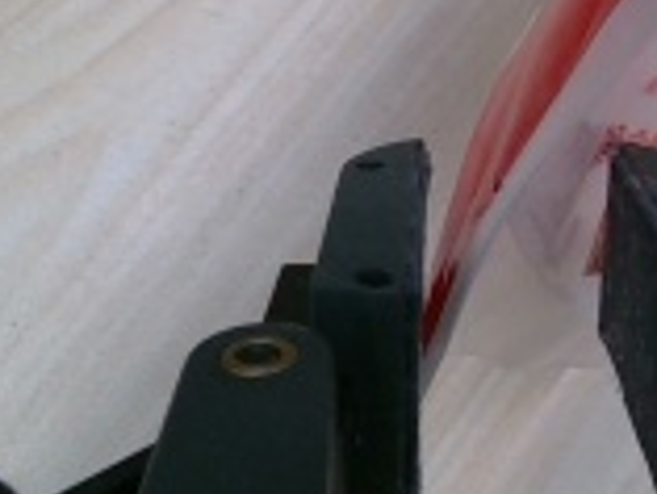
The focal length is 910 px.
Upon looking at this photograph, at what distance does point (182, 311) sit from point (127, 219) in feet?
0.076

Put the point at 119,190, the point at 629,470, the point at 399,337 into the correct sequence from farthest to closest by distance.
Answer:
the point at 119,190 → the point at 629,470 → the point at 399,337

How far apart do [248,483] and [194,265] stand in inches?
5.06

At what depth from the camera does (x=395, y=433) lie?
0.277 ft

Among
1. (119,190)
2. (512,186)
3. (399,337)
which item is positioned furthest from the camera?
(119,190)

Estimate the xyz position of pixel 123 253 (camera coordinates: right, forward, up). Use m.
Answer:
(-0.040, 0.189, -0.001)

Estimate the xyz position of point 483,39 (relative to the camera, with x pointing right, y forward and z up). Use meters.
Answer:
(0.037, 0.212, 0.049)

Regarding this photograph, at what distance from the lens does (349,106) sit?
204mm

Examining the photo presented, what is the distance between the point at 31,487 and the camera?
6.72 inches

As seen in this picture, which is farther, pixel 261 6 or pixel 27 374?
pixel 261 6

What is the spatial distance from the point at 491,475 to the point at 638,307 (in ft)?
0.289

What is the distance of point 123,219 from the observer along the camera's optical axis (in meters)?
0.192

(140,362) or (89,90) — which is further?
(89,90)

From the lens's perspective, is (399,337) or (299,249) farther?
(299,249)

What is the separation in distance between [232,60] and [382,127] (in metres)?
0.037

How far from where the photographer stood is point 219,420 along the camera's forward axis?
2.67 inches

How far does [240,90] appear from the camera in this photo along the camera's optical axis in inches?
8.06

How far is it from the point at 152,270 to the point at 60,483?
0.043m

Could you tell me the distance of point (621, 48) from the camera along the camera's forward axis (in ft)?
0.329

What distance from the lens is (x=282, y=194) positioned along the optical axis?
0.195 m

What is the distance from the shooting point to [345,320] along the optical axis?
8.1 centimetres

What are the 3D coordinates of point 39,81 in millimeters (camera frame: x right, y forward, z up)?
(-61, 204, 36)

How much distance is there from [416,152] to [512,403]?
0.084m
